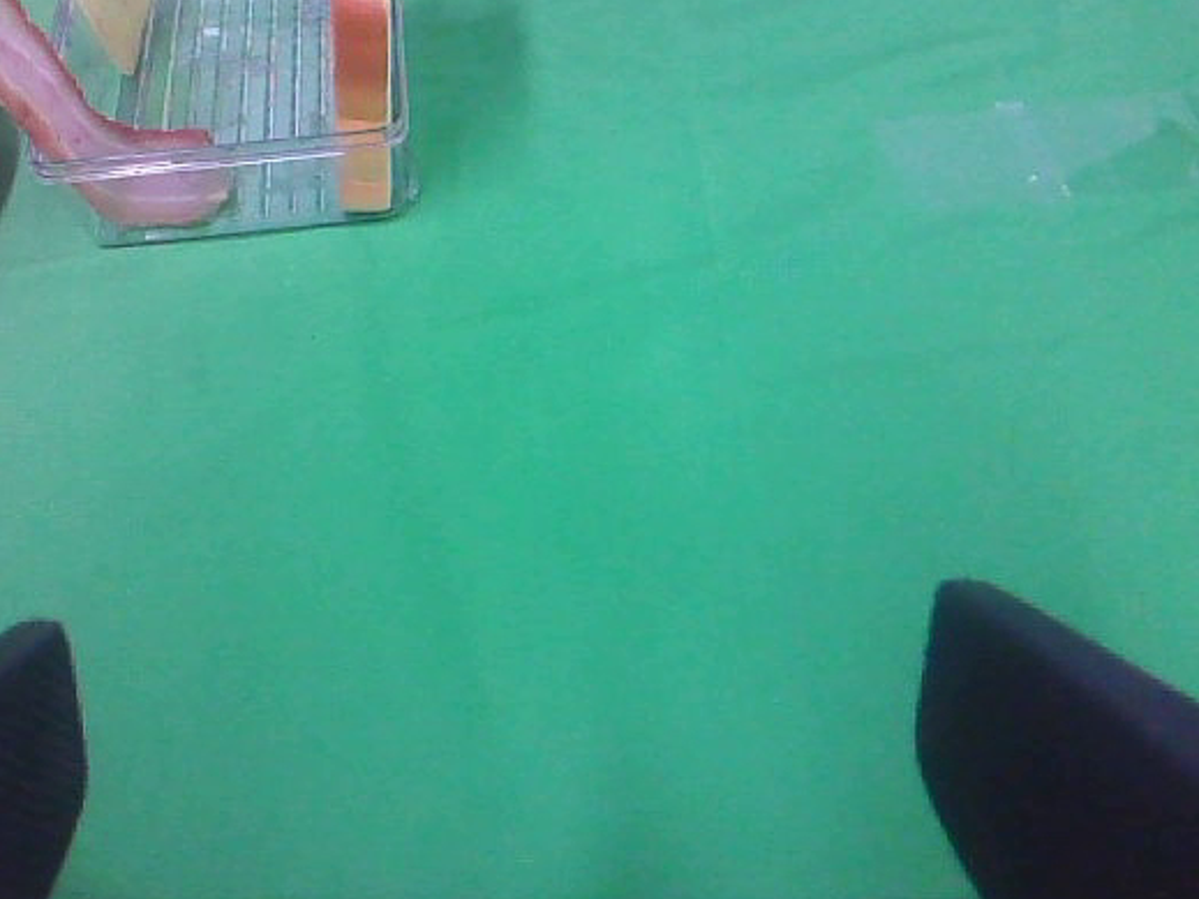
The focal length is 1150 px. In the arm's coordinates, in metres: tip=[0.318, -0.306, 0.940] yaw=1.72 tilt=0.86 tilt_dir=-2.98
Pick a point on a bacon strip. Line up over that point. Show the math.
Bacon strip: pixel (12, 56)
Where the gripper would land: (469, 879)
Error right in the picture ≈ -0.152 m
Error up in the picture ≈ 0.252 m
Picture right, in the arm's axes = (cos(yaw), sin(yaw)) = (cos(1.72), sin(1.72)) = (-0.149, 0.989)
Picture up, in the arm's axes = (-sin(yaw), cos(yaw)) = (-0.989, -0.149)
Move = error right · picture right + error up · picture up = -0.152 · (-0.149, 0.989) + 0.252 · (-0.989, -0.149) = (-0.227, -0.188) m
Goal = tip + move = (0.318, -0.306) + (-0.227, -0.188) = (0.091, -0.494) m
Distance to move = √((-0.227)² + (-0.188)²) = 0.295 m
Lined up already (within 0.02 m)? 0.295 ≥ 0.02, so no
